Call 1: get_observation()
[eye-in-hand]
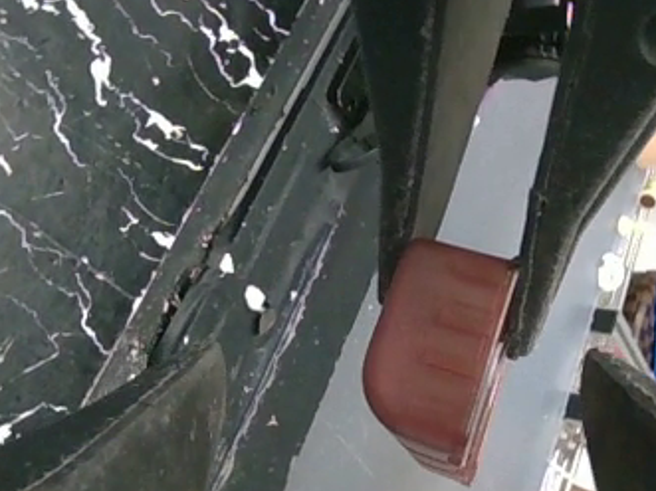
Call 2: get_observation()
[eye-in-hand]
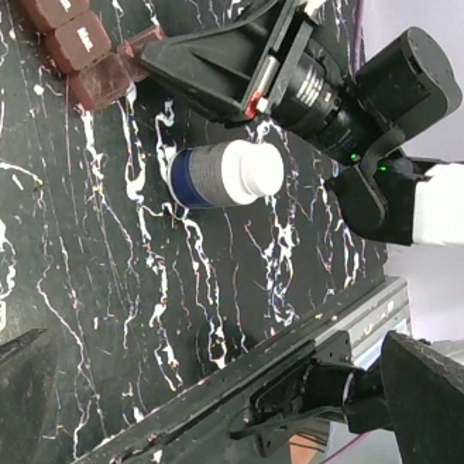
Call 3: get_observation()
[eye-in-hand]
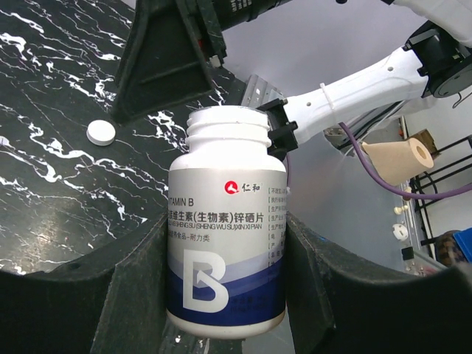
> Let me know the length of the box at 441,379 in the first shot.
0.04 metres
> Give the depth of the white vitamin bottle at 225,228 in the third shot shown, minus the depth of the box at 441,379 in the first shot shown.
-0.04 metres
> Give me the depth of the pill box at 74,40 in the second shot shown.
0.36 metres
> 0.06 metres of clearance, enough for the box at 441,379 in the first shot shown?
yes
